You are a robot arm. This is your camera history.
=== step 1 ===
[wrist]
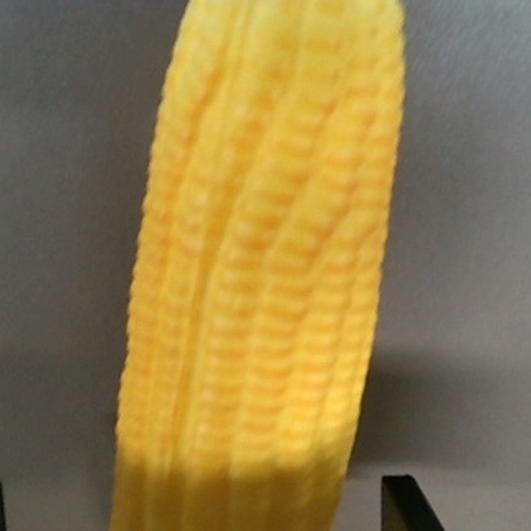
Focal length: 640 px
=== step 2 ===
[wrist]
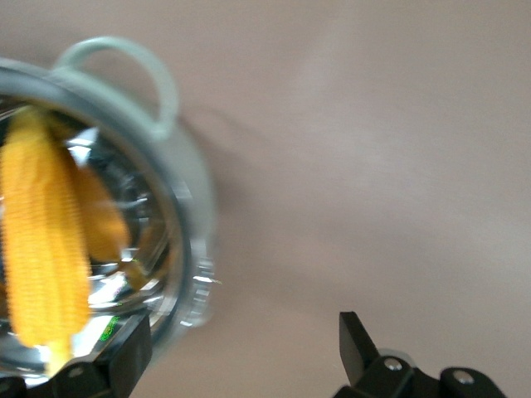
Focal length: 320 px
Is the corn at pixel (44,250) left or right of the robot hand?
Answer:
left
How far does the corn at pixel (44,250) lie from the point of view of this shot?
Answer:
approx. 10.0 inches
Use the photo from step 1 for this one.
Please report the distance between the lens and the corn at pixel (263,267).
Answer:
approx. 4.2 inches
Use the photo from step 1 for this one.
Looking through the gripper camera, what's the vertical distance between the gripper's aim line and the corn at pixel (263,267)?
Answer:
up 2.5 inches
